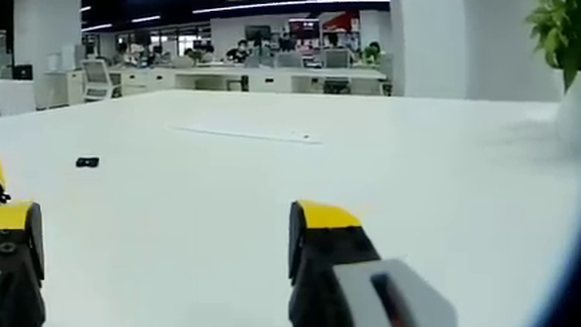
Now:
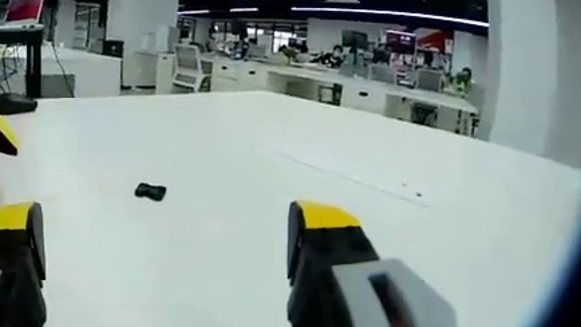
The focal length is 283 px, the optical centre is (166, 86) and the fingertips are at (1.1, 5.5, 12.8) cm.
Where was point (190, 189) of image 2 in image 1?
[135, 173]
